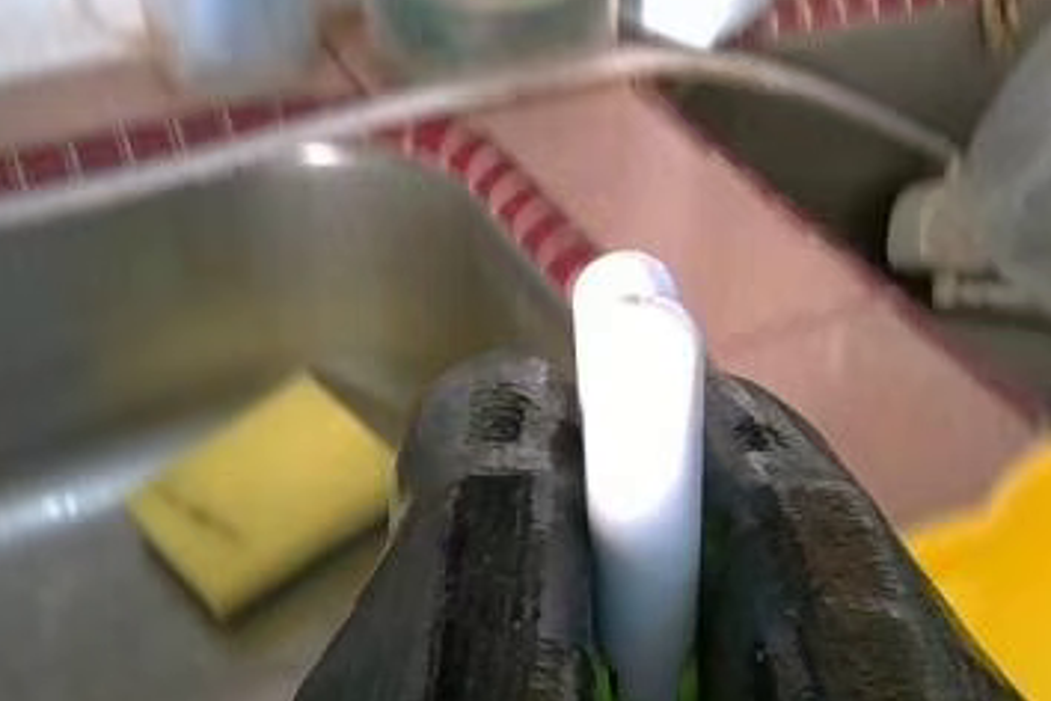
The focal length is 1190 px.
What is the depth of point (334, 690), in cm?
6.6
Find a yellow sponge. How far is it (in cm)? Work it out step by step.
Pixel: (289, 482)
Endpoints: (171, 566), (364, 427)
Apparent size = √((364 - 171)² + (566 - 427)²) = 238 px
Actual size ≈ 9.2 cm
Depth = focal length × actual size / apparent size = 1190 × 9.2 / 238 = 46.0 cm
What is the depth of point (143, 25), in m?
0.485
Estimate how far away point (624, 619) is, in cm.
7.8
